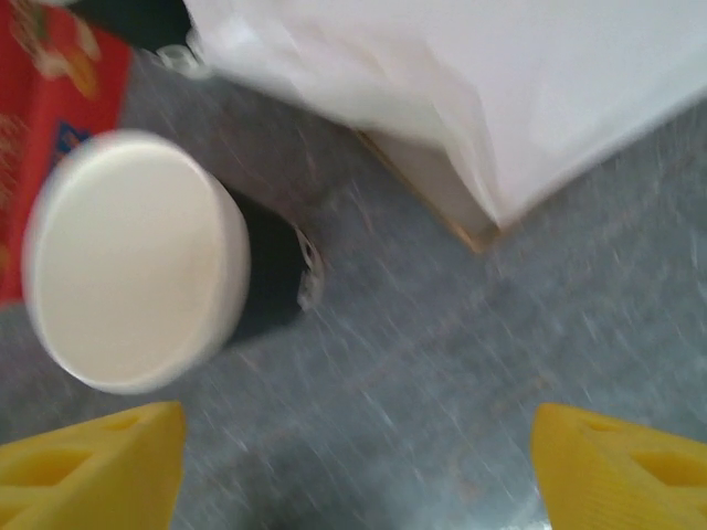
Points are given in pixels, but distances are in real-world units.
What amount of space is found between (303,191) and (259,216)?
78 mm

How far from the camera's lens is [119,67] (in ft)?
0.966

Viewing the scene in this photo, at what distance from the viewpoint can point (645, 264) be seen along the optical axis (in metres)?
0.192

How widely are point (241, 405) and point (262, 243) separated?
128mm

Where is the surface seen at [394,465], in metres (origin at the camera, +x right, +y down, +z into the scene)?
(0.019, 0.105, 0.221)

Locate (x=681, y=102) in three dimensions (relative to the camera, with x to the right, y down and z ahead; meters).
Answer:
(0.106, -0.052, 0.141)

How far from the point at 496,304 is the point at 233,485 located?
182 millimetres

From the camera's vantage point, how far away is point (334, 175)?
24.5cm

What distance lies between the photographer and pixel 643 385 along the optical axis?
0.619 ft

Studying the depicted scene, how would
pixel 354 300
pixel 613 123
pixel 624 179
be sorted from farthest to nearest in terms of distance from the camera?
pixel 354 300 → pixel 624 179 → pixel 613 123

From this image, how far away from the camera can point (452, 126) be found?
0.397 ft

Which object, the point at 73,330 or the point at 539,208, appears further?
the point at 539,208

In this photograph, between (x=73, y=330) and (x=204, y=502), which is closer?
(x=73, y=330)

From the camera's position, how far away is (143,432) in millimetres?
76

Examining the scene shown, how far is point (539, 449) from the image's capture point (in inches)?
3.57

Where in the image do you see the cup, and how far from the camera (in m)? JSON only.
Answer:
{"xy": [134, 260], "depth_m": 0.149}

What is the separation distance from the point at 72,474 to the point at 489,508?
0.197 metres

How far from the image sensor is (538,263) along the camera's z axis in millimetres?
207
